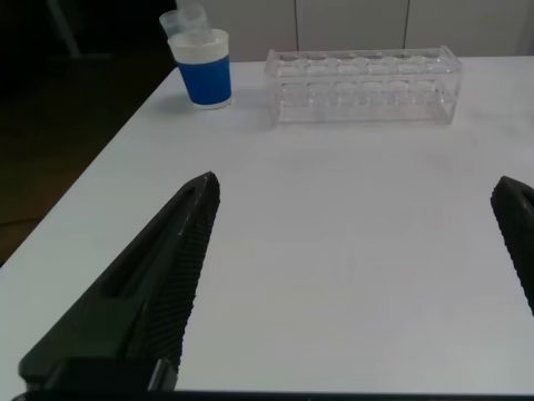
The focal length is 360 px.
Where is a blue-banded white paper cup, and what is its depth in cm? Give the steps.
Position in the image: (203, 59)
Edge pixels: (199, 44), (207, 108)
Size in the image = √((207 − 199)² + (108 − 44)²) = 64 px
Physical size ≈ 8.6 cm
Distance = focal length × physical size ÷ size in the image = 360 × 8.6 ÷ 64 = 48.4 cm
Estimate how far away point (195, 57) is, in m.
0.46
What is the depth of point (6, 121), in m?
2.12
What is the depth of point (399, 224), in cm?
32.4
